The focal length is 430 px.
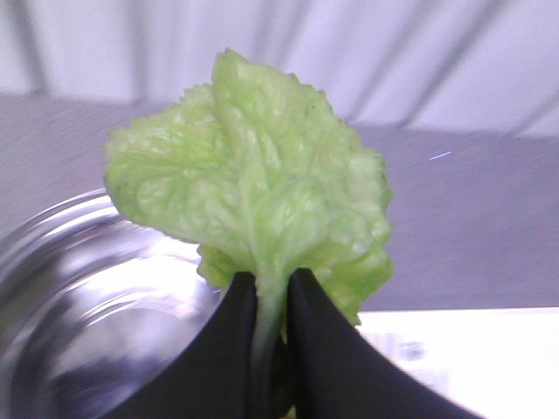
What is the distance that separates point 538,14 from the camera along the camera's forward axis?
468 mm

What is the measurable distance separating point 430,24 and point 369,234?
1.464ft

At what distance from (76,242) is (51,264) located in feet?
0.081

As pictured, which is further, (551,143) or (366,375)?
(551,143)

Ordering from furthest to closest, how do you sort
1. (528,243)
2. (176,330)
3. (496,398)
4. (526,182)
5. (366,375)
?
(526,182), (528,243), (496,398), (176,330), (366,375)

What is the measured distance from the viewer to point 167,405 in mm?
61

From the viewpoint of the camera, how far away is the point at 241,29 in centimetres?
47.2

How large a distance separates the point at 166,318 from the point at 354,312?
0.946 ft

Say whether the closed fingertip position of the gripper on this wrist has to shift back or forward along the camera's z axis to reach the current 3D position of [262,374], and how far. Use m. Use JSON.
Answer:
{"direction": "back", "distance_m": 0.023}

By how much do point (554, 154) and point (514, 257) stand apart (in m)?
0.241

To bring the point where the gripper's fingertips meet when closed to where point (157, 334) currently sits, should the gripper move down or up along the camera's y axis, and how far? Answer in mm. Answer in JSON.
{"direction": "down", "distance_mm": 96}

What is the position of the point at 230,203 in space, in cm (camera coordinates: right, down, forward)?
(-1.0, 0.4, 11.3)

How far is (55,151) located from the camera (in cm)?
49.8

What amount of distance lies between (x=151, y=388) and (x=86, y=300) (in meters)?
0.337

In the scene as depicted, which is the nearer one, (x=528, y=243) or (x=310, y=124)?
(x=310, y=124)

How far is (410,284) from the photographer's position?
498 mm

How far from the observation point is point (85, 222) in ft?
1.099

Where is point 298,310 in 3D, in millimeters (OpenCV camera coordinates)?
(7, 27, 99)

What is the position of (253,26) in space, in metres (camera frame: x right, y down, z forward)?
(-0.015, -0.178, 0.471)

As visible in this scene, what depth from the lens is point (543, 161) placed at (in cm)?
67.2

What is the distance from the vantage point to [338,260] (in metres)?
0.118

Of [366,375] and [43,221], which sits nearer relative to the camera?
[366,375]

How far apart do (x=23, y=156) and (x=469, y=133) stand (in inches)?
23.98

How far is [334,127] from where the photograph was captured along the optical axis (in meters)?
0.135

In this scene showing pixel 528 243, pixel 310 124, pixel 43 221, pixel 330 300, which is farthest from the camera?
pixel 528 243

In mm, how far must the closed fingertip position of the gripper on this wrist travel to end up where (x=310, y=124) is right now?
53

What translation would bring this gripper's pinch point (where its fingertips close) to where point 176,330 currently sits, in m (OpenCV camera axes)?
(-0.081, 0.094, 0.264)
